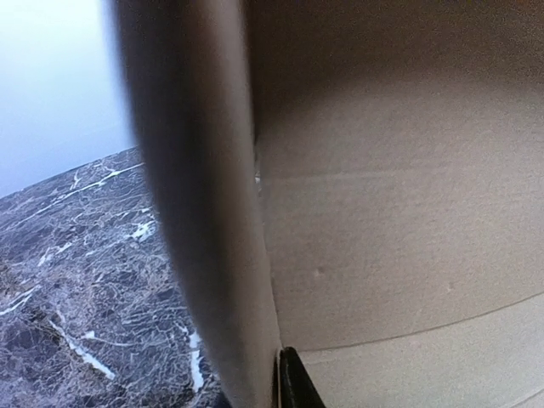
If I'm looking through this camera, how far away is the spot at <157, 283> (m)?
0.199 m.
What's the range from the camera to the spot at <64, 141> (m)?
Maybe 0.413 m.
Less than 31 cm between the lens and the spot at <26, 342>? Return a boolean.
true
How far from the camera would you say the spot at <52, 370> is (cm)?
I'd estimate 13.7 cm.
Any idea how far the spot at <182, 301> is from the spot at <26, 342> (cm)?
Best guess: 13.5 cm.
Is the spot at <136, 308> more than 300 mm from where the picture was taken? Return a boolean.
false
